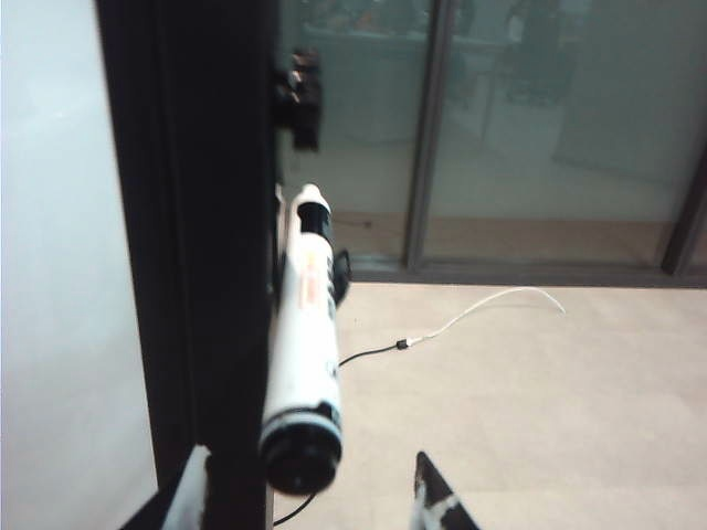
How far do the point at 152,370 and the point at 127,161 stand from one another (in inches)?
2.40

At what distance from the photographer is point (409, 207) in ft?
5.351

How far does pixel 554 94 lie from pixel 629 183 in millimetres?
428

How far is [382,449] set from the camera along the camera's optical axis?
123.1cm

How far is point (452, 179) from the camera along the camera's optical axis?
1603 millimetres

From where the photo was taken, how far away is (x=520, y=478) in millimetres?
1189

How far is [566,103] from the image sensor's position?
1518 mm

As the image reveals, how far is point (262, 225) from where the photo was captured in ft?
0.387

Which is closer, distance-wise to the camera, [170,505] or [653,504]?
[170,505]

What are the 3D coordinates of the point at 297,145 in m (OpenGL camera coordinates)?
(-0.015, 0.028, -0.117)

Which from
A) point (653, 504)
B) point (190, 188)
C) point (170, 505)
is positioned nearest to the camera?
point (170, 505)

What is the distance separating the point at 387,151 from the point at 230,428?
4.797 feet

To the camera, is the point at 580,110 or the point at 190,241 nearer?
the point at 190,241

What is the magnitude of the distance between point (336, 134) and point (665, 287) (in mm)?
1382

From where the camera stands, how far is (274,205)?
0.396ft

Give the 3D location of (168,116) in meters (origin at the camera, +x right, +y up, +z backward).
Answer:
(-0.041, 0.032, -0.109)

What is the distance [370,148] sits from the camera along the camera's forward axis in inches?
60.66

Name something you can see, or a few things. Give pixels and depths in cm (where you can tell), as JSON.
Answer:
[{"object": "marker pen", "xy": [302, 342], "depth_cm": 10.9}, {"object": "glass wall", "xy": [531, 133]}]
